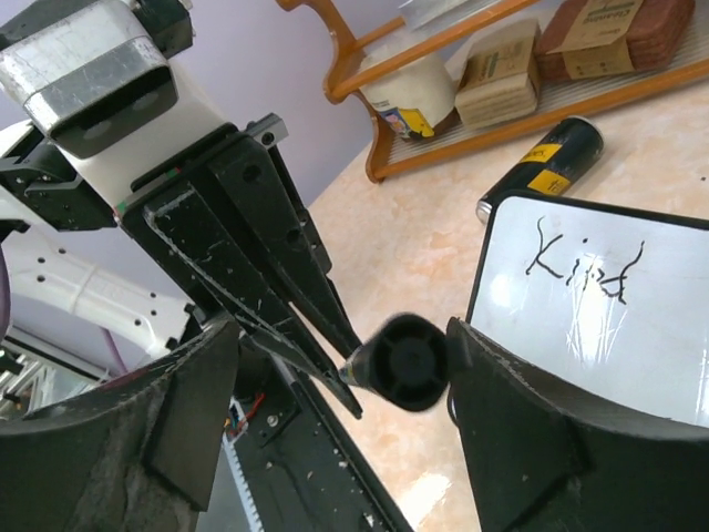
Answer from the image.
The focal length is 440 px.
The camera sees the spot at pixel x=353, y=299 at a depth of sixty centimetres.
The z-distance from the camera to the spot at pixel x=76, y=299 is forty-five centimetres.
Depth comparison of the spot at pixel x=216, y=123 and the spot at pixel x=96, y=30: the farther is the spot at pixel x=216, y=123.
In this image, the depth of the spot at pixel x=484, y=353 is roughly eleven centimetres.
